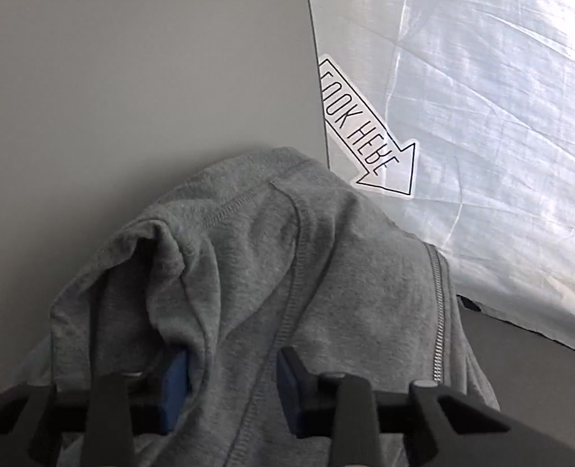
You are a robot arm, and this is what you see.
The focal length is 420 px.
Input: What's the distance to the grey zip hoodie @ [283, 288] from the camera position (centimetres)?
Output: 21.3 cm from the camera.
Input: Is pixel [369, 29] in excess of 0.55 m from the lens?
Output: No
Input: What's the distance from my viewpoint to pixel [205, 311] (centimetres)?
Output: It's 14.0 cm away.
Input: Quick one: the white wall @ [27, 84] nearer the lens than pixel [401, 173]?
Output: Yes
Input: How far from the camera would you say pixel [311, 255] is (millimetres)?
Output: Somewhere near 226 mm.
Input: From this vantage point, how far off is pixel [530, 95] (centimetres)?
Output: Roughly 32.1 cm from the viewpoint.
